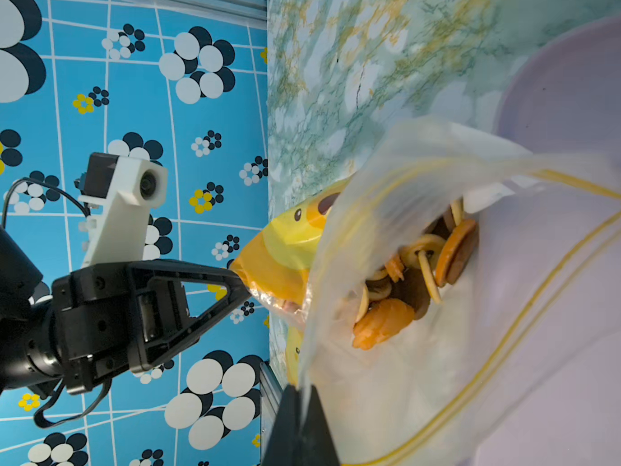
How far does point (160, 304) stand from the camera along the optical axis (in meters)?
0.204

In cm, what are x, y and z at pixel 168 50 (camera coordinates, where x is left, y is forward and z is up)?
(27.1, 55.3, 32.5)

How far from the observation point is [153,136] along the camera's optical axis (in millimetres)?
561

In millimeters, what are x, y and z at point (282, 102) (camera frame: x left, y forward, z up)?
(47, 497, 202)

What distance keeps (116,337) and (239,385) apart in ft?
1.911

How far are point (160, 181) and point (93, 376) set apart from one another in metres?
0.138

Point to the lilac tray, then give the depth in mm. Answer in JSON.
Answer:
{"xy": [613, 105], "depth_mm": 137}

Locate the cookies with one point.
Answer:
(416, 270)

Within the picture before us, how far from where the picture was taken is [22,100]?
470 mm

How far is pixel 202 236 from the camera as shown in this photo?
621mm

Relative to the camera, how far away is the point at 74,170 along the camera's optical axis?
0.513 m

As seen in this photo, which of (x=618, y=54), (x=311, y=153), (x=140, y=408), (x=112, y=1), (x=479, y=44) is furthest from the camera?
(x=140, y=408)

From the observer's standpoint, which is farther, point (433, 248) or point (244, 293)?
point (244, 293)

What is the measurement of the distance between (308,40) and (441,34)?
0.770 feet

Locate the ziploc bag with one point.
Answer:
(425, 364)

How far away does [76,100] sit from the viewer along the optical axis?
1.645 ft

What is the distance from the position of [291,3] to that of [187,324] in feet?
1.488

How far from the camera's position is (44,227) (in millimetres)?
503

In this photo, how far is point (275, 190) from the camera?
21.60 inches

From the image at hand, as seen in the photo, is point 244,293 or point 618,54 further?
point 244,293
